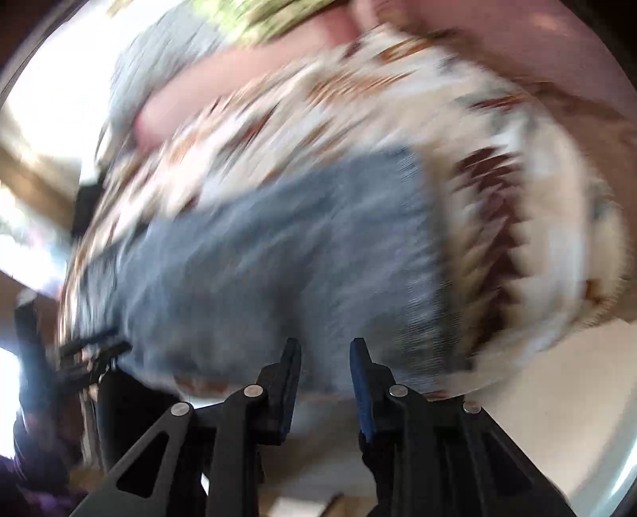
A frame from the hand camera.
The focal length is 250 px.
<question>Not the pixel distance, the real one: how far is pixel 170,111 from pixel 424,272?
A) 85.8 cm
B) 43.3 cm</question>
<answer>A) 85.8 cm</answer>
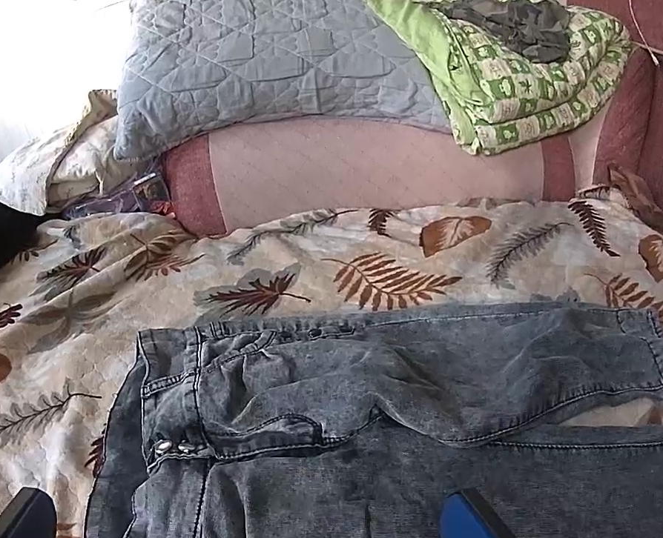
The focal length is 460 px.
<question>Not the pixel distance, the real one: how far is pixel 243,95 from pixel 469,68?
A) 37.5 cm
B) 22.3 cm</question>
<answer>A) 37.5 cm</answer>
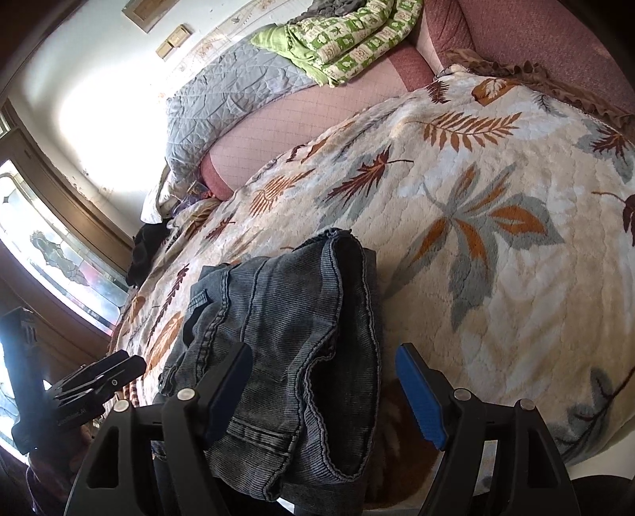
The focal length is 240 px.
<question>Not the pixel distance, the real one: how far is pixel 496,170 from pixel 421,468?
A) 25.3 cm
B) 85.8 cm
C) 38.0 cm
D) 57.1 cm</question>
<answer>A) 25.3 cm</answer>
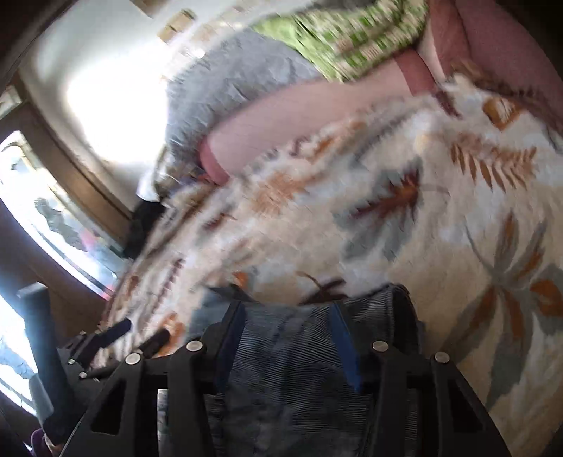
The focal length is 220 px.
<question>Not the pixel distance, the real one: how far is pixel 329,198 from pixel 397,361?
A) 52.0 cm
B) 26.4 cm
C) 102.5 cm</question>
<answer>B) 26.4 cm</answer>
